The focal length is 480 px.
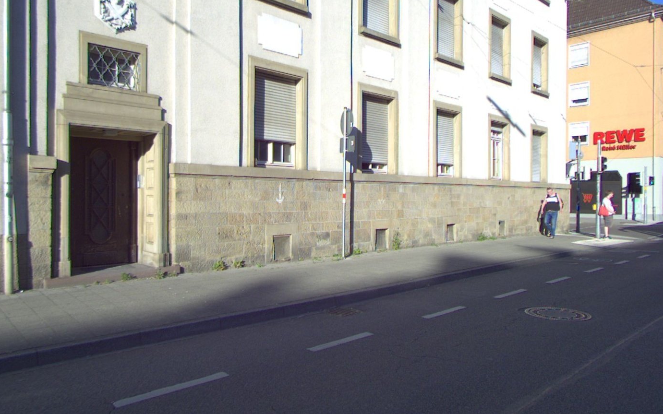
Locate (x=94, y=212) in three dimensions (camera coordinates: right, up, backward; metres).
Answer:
(-4.05, -0.10, -7.85)

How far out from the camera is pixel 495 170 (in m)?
16.9

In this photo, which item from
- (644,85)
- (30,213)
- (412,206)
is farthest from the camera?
(644,85)

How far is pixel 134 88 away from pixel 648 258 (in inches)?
493

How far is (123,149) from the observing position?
323 inches

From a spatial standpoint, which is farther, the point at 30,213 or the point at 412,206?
the point at 412,206

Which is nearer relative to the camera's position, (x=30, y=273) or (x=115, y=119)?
(x=30, y=273)

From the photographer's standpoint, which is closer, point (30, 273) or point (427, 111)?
point (30, 273)

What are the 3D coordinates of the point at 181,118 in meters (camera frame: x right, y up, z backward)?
(-2.65, 1.50, -8.21)

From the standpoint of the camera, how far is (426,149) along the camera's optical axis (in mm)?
13395

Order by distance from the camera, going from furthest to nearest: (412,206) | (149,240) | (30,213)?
1. (412,206)
2. (149,240)
3. (30,213)

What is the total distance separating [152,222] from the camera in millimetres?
8188

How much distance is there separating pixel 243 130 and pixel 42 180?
3.75 m

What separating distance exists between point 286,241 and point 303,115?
2.64 meters

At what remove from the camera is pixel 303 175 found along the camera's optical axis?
10.1 m

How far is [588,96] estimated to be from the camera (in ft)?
123

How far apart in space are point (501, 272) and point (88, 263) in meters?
7.87

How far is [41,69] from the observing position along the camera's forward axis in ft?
21.6

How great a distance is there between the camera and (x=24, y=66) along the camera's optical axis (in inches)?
251

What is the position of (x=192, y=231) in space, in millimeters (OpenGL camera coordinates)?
(-2468, -416, -8296)

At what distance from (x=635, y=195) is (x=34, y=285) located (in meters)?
36.5

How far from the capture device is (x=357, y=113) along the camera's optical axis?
11.4 meters

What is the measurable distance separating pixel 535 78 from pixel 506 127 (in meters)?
3.61
